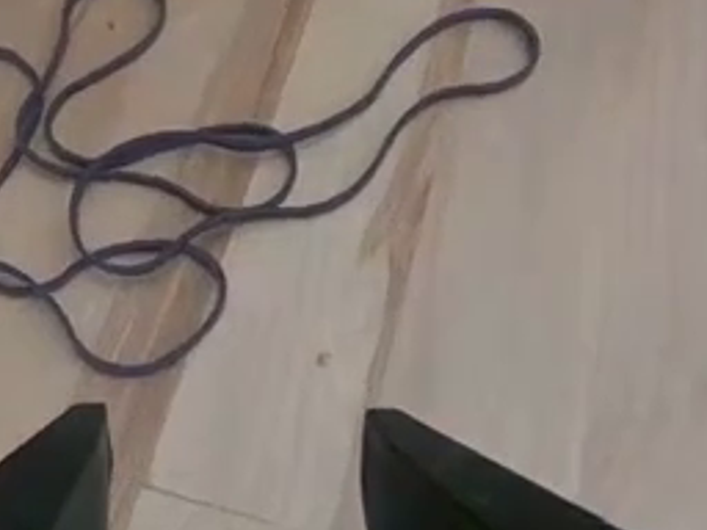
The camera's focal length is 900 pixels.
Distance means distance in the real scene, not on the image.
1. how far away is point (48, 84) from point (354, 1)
about 9.8 centimeters
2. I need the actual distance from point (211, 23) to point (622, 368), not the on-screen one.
about 15.5 centimeters
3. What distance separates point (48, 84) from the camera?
about 26.5 centimeters
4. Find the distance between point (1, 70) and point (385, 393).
about 15.7 centimeters
